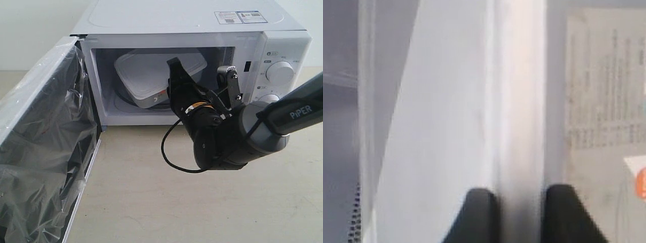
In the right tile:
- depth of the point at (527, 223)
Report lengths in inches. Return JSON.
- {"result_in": 4.0}
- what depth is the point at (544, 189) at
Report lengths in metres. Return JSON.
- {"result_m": 0.115}
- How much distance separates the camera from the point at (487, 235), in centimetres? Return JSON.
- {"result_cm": 9.5}
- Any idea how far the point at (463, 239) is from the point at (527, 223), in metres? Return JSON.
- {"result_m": 0.013}
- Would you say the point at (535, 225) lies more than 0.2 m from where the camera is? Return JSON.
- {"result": false}
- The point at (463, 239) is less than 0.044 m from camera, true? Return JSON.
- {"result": false}
